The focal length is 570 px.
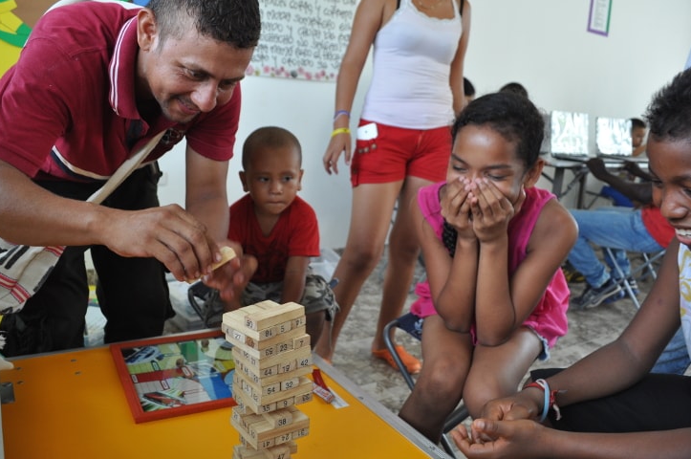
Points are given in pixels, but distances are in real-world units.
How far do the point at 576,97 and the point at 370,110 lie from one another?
13.7ft

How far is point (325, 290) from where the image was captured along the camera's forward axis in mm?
2097

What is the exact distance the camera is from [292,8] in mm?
3714

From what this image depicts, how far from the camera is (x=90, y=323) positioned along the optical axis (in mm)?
2357

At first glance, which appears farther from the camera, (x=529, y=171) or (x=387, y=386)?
(x=387, y=386)

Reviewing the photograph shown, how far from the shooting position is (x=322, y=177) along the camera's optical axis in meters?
4.13

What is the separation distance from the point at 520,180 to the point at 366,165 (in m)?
0.79

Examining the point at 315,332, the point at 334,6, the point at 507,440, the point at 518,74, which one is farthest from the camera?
the point at 518,74

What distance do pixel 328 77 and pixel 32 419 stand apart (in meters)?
3.27

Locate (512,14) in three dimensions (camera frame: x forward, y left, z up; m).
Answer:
(4.92, -1.43, 1.84)

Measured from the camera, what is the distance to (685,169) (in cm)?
103

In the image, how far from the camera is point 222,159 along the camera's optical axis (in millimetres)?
1638

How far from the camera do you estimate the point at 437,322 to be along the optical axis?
1566mm

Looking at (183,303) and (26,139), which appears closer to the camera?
(26,139)

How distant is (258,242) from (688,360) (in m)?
1.37

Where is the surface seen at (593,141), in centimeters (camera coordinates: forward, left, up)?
(583, -252, 90)

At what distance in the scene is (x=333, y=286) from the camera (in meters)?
2.25

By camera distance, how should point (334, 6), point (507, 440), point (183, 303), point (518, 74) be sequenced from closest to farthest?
point (507, 440) → point (183, 303) → point (334, 6) → point (518, 74)

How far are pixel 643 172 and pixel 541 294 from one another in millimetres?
2758

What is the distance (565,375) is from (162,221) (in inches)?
35.7

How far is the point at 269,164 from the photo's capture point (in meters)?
2.03

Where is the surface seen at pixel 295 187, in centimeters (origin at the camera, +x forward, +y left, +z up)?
(206, 18, 15)

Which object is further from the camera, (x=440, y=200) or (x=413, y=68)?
(x=413, y=68)
